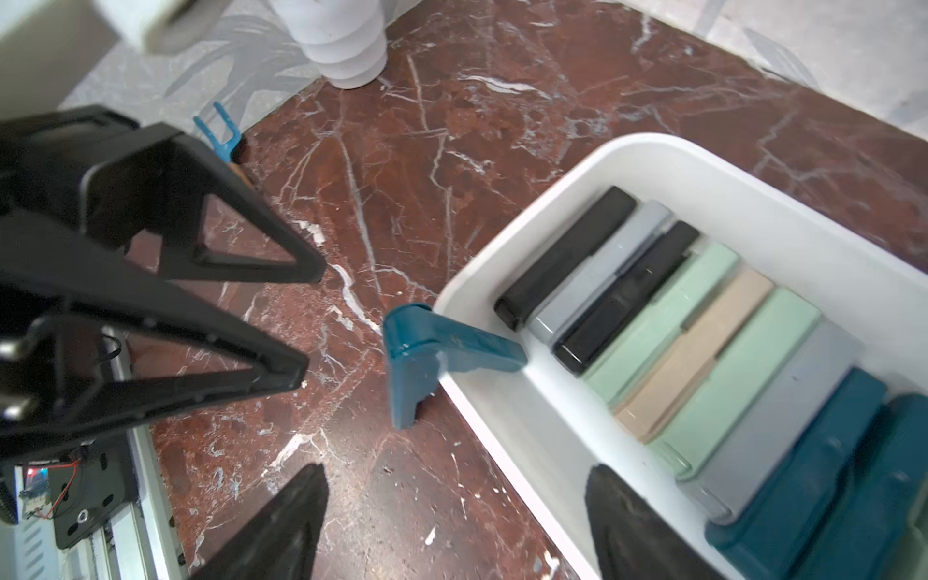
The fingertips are eighteen centimetres off the table.
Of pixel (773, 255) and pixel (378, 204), pixel (773, 255) is higher.
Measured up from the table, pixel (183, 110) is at two centimetres.
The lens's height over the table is twenty-nine centimetres.
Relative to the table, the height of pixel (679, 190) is four centimetres.
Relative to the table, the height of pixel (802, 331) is four centimetres.
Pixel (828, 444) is four centimetres above the table.
